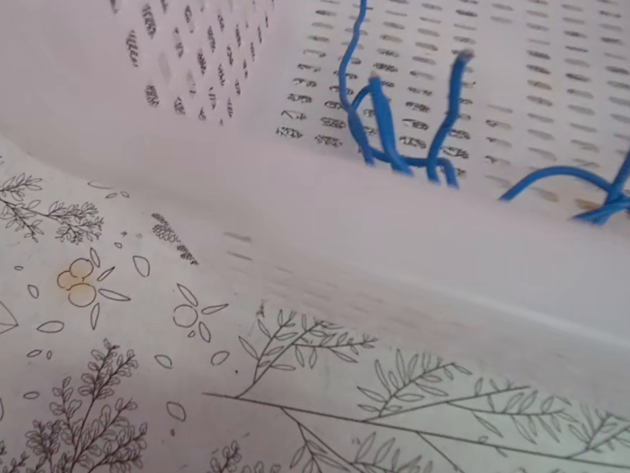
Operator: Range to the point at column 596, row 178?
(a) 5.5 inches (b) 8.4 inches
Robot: b
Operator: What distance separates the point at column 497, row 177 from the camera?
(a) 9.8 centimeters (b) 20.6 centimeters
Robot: b
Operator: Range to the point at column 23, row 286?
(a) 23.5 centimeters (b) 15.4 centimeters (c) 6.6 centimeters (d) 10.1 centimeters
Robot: b
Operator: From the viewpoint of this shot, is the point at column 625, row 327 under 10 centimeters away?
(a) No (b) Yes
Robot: b
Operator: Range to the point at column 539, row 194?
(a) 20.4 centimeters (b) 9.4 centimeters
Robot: a
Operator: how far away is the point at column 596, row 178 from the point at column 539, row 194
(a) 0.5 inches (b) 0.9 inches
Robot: b
